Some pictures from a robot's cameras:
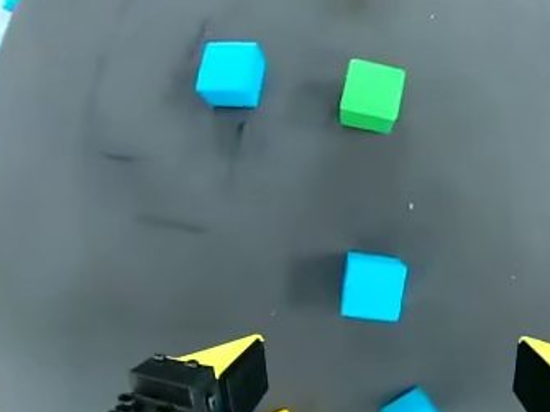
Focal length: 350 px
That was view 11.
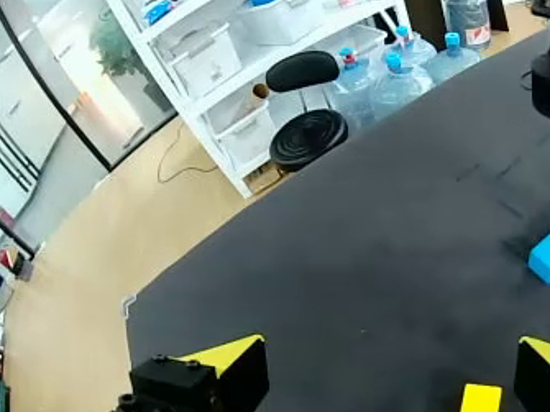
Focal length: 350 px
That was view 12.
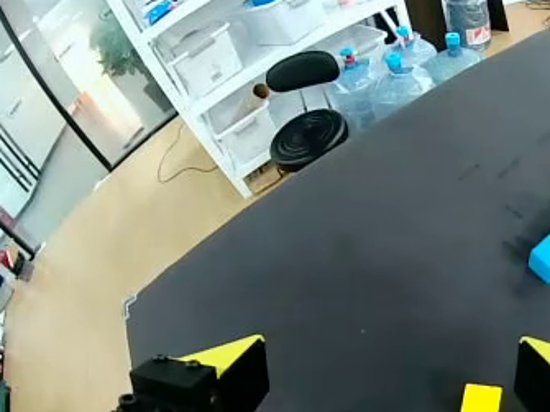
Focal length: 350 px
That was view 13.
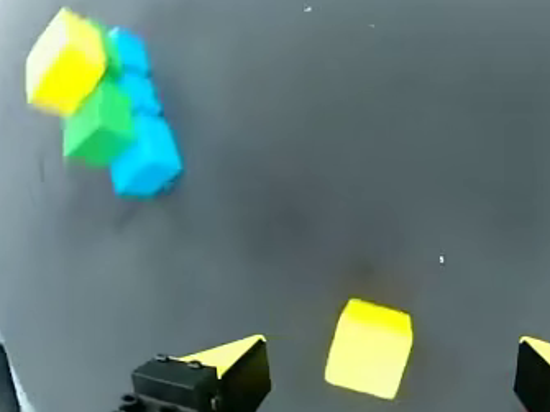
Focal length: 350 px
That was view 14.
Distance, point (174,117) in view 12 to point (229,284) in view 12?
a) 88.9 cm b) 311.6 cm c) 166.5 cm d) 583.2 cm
b

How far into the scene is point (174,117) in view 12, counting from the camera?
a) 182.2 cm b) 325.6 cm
b

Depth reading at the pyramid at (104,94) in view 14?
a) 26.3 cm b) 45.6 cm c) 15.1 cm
c

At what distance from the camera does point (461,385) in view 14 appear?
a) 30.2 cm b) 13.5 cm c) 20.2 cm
b

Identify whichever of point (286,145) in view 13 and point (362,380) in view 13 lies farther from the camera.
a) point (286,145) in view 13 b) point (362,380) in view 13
a

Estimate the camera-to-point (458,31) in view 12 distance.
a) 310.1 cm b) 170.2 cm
b

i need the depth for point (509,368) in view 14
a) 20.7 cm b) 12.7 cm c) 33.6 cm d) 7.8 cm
b

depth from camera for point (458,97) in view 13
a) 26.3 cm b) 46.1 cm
b

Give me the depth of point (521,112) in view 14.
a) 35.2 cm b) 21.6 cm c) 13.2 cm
c

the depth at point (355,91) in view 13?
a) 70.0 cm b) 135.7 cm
b

